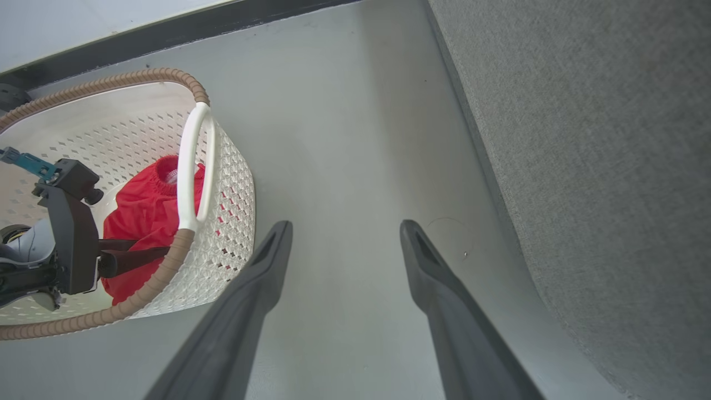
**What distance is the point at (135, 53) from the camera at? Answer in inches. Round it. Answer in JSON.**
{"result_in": 20}

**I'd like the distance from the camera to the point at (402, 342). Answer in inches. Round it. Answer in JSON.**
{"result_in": 11}

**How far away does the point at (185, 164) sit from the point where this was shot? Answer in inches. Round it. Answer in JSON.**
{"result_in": 8}

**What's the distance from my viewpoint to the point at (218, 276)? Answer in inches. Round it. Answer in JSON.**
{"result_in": 10}

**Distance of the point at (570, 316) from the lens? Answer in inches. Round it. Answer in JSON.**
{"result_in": 6}

